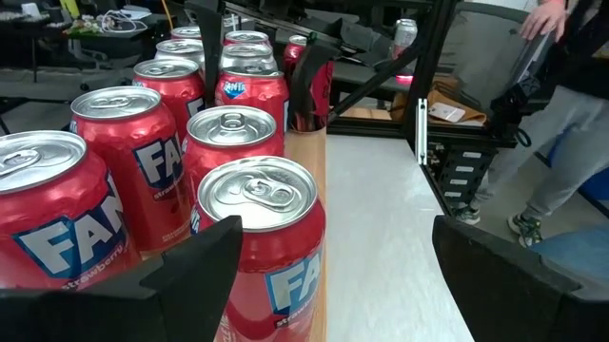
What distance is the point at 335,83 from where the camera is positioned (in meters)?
1.020

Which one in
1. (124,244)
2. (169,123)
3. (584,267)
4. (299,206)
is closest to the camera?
(299,206)

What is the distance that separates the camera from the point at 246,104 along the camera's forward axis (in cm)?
25.1

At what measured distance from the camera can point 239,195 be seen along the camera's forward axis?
0.138 m

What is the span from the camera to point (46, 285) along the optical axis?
0.154m

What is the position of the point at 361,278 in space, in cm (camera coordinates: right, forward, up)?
(7.5, 43.1, -14.6)

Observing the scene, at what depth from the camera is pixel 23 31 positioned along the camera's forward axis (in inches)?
73.16

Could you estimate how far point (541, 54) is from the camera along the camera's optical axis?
728 millimetres

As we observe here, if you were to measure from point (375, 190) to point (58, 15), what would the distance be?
2401mm

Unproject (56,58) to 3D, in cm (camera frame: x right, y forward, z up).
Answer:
(-274.2, 333.2, 127.2)

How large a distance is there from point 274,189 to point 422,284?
14.53 inches

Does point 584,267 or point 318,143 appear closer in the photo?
point 318,143

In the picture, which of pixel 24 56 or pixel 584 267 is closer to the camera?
pixel 584 267

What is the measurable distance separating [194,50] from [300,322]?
28.4 cm

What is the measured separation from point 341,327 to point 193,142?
30.0cm

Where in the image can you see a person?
[571, 105]

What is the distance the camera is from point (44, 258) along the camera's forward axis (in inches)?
5.73

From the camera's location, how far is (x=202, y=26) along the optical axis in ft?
0.799
